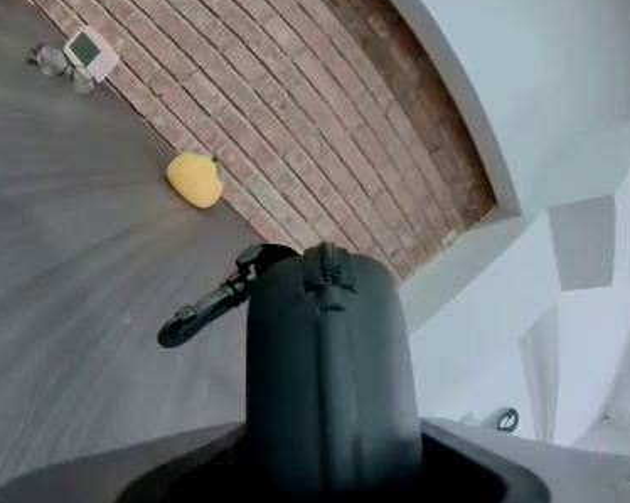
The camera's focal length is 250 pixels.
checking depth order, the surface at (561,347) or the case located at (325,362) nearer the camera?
case located at (325,362)
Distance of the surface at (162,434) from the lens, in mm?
103
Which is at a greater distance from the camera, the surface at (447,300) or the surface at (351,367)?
surface at (447,300)
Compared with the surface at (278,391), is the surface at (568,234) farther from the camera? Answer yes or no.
yes
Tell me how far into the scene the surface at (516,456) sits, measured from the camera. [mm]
45
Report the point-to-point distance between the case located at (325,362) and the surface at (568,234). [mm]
990
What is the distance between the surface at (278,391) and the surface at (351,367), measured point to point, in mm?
24
